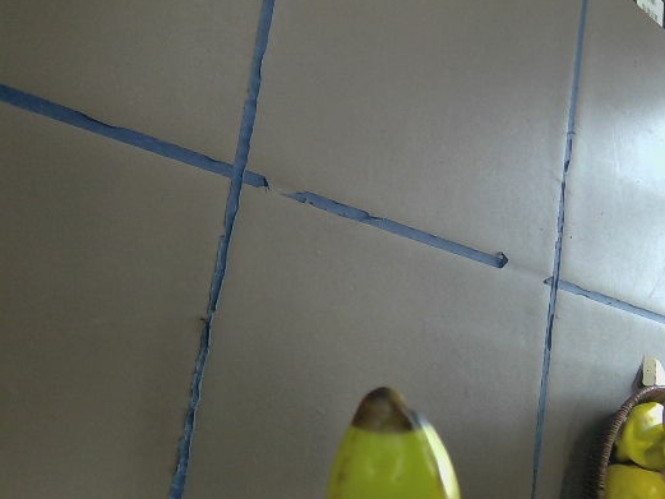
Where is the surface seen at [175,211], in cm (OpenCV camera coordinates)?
(-10.7, -2.6, 40.6)

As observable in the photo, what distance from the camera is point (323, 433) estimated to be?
464mm

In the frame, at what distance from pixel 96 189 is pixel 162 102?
3.01 inches

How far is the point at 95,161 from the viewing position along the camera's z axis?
1.239 feet

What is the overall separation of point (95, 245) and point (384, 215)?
9.57 inches

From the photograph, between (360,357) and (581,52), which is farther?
(581,52)

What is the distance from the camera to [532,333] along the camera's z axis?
62.5 centimetres

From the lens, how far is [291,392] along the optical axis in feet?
1.48

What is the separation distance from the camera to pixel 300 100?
18.60 inches

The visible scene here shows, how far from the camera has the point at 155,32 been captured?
40.7 centimetres

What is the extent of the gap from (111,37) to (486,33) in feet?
1.25

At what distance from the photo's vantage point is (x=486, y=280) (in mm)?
587

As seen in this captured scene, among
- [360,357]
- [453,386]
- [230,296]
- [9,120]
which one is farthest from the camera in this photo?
[453,386]

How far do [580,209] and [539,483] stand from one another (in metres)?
0.31

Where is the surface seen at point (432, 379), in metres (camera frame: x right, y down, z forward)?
(0.090, 0.118, 0.536)

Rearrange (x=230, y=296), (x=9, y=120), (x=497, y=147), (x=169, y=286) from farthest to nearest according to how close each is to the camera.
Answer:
(x=497, y=147), (x=230, y=296), (x=169, y=286), (x=9, y=120)

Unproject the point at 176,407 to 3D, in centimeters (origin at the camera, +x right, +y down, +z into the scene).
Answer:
(-10.5, 10.7, 39.7)

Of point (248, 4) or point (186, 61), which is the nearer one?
point (186, 61)

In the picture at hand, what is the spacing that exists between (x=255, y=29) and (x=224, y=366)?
0.25m

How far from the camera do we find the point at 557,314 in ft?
2.14

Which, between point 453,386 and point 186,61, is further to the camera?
point 453,386

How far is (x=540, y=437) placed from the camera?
62.2cm

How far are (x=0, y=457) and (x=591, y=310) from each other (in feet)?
2.00
